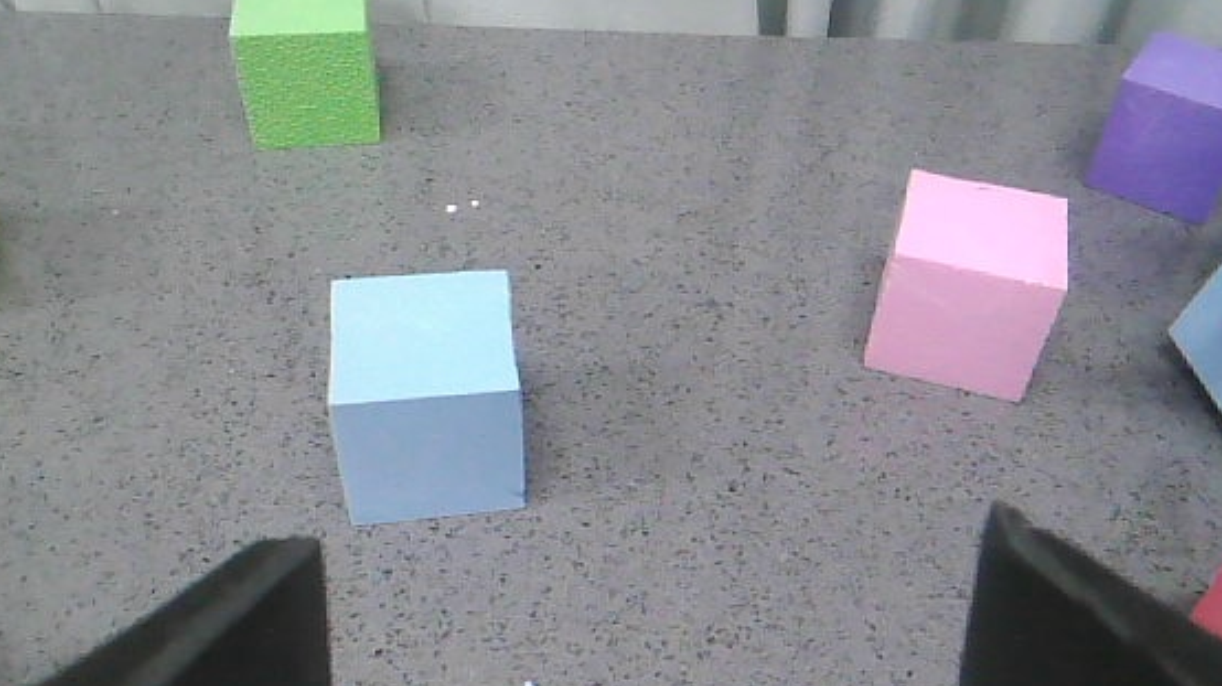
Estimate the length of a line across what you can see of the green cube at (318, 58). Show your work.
Real size ~ 6.1 cm
Edge pixels: (236, 63), (372, 56)
Apparent size = sqrt((372 - 236)**2 + (63 - 56)**2) = 136 px
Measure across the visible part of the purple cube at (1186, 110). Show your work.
Real size ~ 8.2 cm
Edge pixels: (1151, 208), (1210, 46)
Apparent size = sqrt((1210 - 1151)**2 + (208 - 46)**2) = 172 px
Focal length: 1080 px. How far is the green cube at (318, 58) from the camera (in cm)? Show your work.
Depth = focal length * real size / apparent size = 1080 * 6.1 / 136 = 48.4 cm
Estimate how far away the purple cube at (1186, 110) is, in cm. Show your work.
Depth = focal length * real size / apparent size = 1080 * 8.2 / 172 = 51.5 cm
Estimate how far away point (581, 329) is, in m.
0.45
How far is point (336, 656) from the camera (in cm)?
33.5
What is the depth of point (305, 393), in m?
0.42
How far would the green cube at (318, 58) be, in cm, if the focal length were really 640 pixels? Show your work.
Depth = focal length * real size / apparent size = 640 * 6.1 / 136 = 28.7 cm
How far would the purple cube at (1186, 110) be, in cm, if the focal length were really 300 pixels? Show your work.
Depth = focal length * real size / apparent size = 300 * 8.2 / 172 = 14.3 cm
